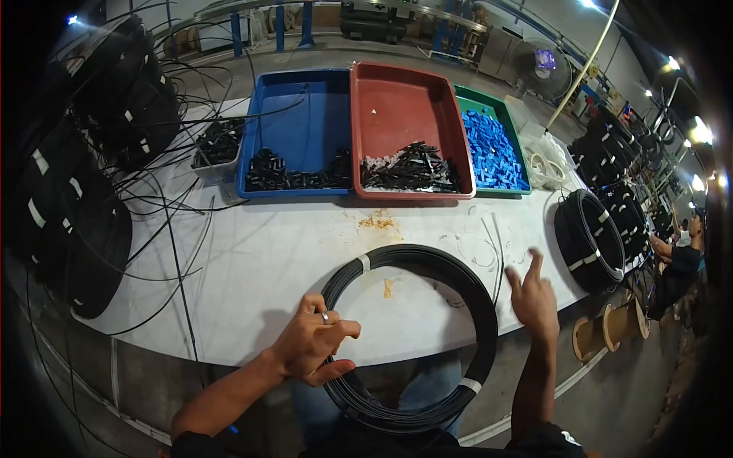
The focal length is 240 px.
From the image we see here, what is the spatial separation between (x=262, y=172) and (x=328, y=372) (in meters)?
0.379

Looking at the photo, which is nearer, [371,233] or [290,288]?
[290,288]

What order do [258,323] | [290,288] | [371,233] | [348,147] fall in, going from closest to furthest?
[258,323], [290,288], [371,233], [348,147]

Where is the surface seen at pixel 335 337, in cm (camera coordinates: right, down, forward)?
(-3.2, 11.8, 24.2)

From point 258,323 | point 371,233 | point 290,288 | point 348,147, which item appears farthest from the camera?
point 348,147

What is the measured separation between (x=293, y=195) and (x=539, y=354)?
496 mm

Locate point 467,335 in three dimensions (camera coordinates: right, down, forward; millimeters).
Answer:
(178, 179, 348)

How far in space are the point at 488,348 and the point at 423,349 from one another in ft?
0.367

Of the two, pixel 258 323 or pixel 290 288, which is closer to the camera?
pixel 258 323

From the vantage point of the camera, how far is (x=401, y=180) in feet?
1.552

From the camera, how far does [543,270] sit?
0.429 meters

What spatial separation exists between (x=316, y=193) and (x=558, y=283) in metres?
0.586

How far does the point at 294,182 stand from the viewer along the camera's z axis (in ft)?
1.429

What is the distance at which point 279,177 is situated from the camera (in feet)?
1.428

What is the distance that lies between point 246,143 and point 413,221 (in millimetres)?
370

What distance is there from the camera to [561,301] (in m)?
0.384

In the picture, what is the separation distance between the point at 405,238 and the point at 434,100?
1.259 ft

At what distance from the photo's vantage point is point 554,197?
572mm

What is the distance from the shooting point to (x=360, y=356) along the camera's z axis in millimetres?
311

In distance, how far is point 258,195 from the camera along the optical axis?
40.5 cm

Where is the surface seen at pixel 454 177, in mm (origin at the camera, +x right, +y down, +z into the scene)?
(202, -121, 494)

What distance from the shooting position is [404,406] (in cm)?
43.3

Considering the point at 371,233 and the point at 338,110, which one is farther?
the point at 338,110
